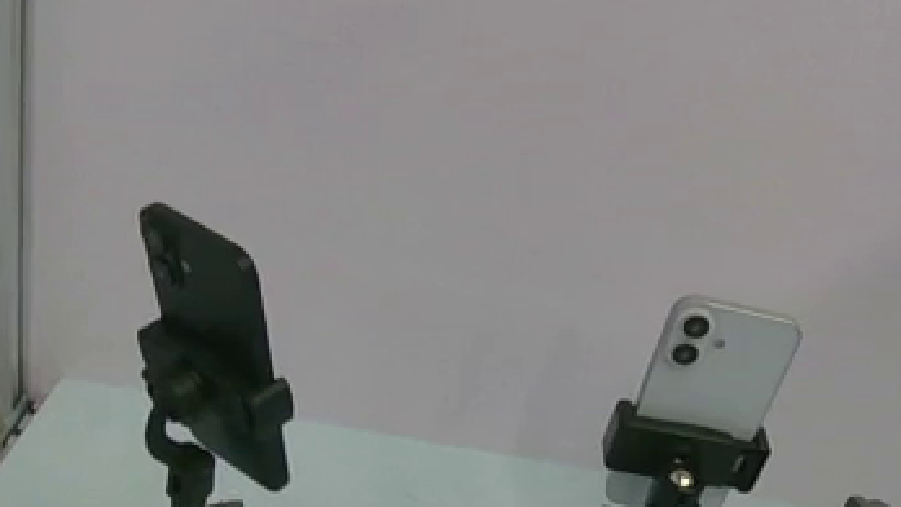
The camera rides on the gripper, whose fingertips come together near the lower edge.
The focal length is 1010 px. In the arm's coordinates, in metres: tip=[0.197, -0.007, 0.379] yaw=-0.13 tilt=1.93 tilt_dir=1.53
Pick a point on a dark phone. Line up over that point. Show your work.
Dark phone: at (213, 322)
Spot straight below the gripper: below the image
Gap right in the image ~ -0.120 m
Gap up in the image ~ 0.283 m
Image right, in the arm's axes = (cos(yaw), sin(yaw)) = (cos(-0.13), sin(-0.13)) = (0.992, -0.130)
Image up, in the arm's axes = (-sin(yaw), cos(yaw)) = (0.130, 0.992)
Move = gap right * image right + gap up * image up = -0.120 * (0.992, -0.130) + 0.283 * (0.130, 0.992) = (-0.082, 0.296) m
New position = tip + move = (0.197, -0.007) + (-0.082, 0.296) = (0.115, 0.289) m
Length of the move = sqrt((-0.082)**2 + 0.296**2) = 0.307 m
Lined up already (within 0.02 m)? 0.307 >= 0.02, so no
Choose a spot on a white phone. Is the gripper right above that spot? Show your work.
White phone: at (718, 360)
Spot straight below the gripper: below the image
Gap right in the image ~ 0.125 m
Gap up in the image ~ 0.352 m
Image right, in the arm's axes = (cos(yaw), sin(yaw)) = (cos(-0.13), sin(-0.13)) = (0.992, -0.130)
Image up, in the arm's axes = (-sin(yaw), cos(yaw)) = (0.130, 0.992)
Move = gap right * image right + gap up * image up = 0.125 * (0.992, -0.130) + 0.352 * (0.130, 0.992) = (0.170, 0.333) m
New position = tip + move = (0.197, -0.007) + (0.170, 0.333) = (0.367, 0.326) m
Length of the move = sqrt(0.170**2 + 0.333**2) = 0.374 m
Lined up (within 0.02 m)? 0.374 >= 0.02, so no
